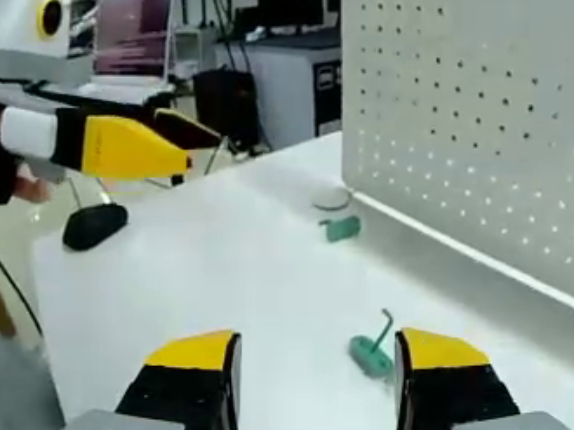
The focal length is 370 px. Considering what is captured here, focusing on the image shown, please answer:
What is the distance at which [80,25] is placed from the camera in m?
3.706

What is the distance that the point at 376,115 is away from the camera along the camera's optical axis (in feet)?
1.363

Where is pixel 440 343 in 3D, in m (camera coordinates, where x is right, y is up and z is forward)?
(0.042, -0.038, 0.094)

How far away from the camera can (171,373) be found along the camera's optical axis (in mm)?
84

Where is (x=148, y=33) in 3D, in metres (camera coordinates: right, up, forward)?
(-0.291, 0.357, 0.648)

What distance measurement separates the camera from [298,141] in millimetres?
2472

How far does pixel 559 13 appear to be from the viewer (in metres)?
0.199

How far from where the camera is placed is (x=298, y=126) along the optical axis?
94.98 inches

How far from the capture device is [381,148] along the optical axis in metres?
0.429

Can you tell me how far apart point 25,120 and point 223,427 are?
0.154 metres

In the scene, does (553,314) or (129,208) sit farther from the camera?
(129,208)

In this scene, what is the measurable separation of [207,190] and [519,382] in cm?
47.0

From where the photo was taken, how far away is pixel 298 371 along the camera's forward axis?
0.277m

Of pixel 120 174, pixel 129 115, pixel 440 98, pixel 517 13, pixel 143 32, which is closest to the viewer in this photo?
pixel 120 174

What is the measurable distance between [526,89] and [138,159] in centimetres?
30.2

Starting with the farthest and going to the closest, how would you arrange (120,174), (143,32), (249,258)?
(143,32), (249,258), (120,174)

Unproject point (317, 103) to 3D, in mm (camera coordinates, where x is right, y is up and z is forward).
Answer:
(190, 705, 2256)

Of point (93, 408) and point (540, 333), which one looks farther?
point (540, 333)

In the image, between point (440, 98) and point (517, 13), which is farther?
point (440, 98)

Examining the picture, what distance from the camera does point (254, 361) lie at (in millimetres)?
289

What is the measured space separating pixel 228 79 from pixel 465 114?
241.9cm

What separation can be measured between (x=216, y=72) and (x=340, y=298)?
2.536 m

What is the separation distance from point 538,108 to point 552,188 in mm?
75
